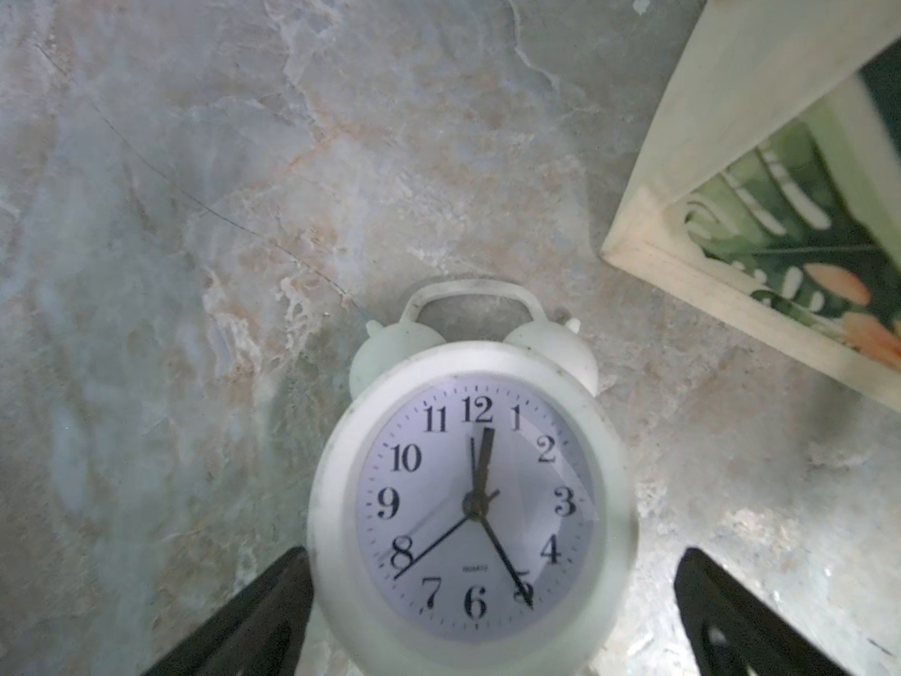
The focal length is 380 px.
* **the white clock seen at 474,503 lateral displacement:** left: 0.5 centimetres
